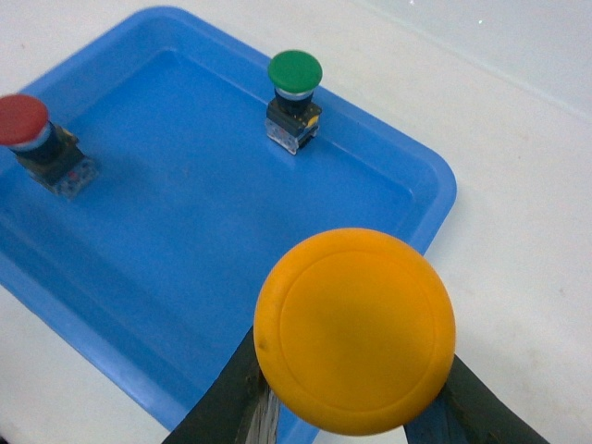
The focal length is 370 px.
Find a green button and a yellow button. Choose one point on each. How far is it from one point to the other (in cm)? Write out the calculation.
Green button: pixel (294, 71), depth ≈ 25.6 cm
Yellow button: pixel (354, 323), depth ≈ 7.0 cm
Gap in the image plane ≈ 12.9 cm
Depth gap = 25.6 - 7.0 = 18.6 cm
Straight-line distance = sqrt(gap in the image plane^2 + depth gap^2) = sqrt(12.9^2 + 18.6^2) = 22.6 cm
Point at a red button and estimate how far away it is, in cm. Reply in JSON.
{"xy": [23, 113], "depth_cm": 22.8}
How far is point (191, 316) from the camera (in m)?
0.26
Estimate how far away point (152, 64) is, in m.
0.35
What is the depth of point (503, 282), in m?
0.28
